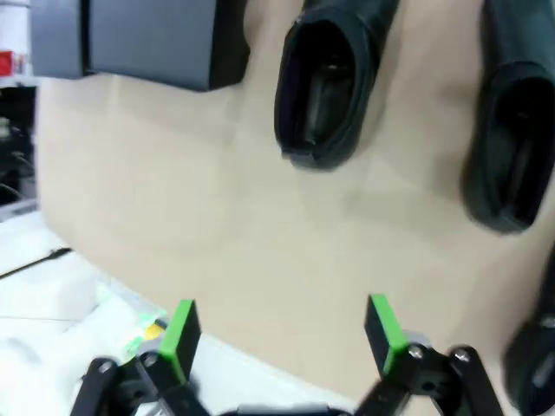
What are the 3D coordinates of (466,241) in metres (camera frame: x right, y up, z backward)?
(0.191, -0.027, -0.273)

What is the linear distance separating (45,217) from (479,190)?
2.691 ft

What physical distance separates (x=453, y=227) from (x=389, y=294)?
0.333 ft

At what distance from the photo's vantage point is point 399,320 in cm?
32.4

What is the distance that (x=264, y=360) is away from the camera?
16.82 inches

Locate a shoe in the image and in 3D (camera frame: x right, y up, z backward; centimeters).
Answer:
[325,87], at (4.9, 12.4, -28.5)

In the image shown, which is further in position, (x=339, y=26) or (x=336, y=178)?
(x=336, y=178)

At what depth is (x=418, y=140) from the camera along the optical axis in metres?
0.269

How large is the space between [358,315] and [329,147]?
215 millimetres

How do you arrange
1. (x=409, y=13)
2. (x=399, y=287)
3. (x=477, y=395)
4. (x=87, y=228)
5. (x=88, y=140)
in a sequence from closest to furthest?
(x=477, y=395)
(x=409, y=13)
(x=399, y=287)
(x=88, y=140)
(x=87, y=228)

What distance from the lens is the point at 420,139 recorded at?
0.268 metres

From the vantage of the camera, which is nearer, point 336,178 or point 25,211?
point 336,178

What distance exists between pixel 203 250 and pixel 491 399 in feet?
1.265

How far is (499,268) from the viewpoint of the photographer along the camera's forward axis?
0.262 m

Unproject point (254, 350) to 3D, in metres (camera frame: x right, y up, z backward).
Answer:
(-0.030, -0.198, -0.429)

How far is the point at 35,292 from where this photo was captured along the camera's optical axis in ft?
2.423

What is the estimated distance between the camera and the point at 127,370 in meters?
0.089

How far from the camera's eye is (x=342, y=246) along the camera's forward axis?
0.331m
